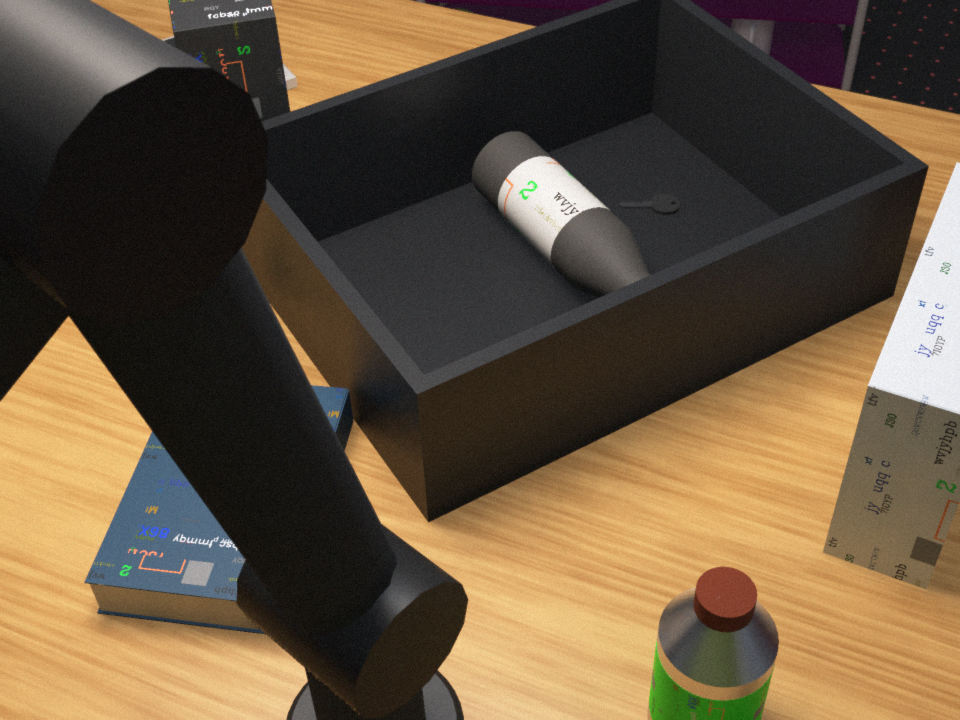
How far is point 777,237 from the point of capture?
0.831 metres

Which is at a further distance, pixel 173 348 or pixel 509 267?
pixel 509 267

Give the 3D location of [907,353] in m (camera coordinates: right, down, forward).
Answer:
(0.235, -0.004, 0.704)

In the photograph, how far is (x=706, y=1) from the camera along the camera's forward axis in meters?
2.405

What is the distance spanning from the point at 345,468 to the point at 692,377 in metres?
0.429

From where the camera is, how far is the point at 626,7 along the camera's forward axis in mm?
1037

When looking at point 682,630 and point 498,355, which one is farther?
point 498,355

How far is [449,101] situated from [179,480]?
0.376 metres

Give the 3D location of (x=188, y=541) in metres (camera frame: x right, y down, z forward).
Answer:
(-0.176, 0.110, 0.774)

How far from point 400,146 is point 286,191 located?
0.099m

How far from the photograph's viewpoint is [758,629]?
639mm

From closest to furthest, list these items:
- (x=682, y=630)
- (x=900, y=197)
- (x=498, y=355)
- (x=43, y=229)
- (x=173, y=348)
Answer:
(x=43, y=229), (x=173, y=348), (x=682, y=630), (x=498, y=355), (x=900, y=197)

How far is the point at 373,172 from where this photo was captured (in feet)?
3.292

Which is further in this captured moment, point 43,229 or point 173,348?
point 173,348

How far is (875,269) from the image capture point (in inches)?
36.27

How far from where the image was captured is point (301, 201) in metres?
0.983

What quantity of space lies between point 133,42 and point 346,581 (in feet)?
0.884

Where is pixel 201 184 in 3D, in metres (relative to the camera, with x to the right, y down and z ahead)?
(-0.075, -0.047, 0.344)

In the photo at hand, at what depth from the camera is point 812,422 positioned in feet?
2.862

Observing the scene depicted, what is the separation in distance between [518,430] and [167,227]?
0.487 m

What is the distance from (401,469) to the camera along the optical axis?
0.828 meters

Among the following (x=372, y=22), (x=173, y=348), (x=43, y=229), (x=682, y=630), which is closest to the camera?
(x=43, y=229)

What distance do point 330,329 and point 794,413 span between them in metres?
0.321
